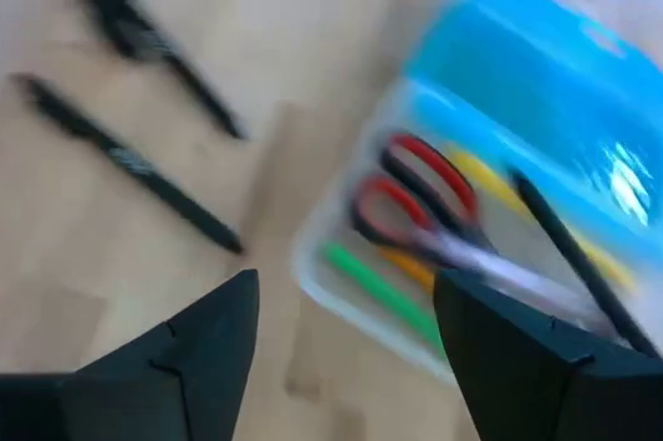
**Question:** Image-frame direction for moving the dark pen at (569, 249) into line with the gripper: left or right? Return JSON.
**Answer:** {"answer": "left"}

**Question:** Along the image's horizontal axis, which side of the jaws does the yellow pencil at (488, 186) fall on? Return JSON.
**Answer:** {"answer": "right"}

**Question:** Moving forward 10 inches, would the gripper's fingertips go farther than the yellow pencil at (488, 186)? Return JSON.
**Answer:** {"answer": true}

